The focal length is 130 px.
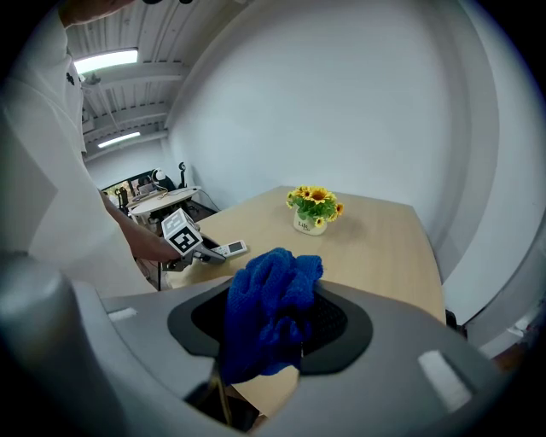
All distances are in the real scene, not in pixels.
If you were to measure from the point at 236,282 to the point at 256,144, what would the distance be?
1.219m

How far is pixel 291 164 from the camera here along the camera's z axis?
95.1 cm

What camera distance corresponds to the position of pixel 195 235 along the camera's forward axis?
0.931 ft

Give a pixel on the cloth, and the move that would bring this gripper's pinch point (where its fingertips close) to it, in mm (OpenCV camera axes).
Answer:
(268,316), offset (4, 12, -35)

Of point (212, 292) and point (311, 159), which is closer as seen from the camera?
point (212, 292)

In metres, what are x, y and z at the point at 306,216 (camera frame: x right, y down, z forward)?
(0.106, -0.001, 0.405)

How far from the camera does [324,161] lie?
784 millimetres

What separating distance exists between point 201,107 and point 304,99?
1.549 metres

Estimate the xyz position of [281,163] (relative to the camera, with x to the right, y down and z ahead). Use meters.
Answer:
(0.069, -0.431, 1.000)

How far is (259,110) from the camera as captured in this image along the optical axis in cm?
88.6

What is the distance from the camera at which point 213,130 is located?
1.363 metres

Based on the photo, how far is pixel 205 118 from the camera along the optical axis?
1368 mm

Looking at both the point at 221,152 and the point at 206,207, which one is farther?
the point at 206,207

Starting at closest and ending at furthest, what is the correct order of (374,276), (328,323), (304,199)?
(328,323) → (374,276) → (304,199)

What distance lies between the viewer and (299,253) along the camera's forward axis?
1.195 ft

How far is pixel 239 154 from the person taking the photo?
1273mm

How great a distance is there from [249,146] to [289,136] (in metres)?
0.454

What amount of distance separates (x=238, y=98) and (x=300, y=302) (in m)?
1.499

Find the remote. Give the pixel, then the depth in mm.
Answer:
(229, 250), 388 mm
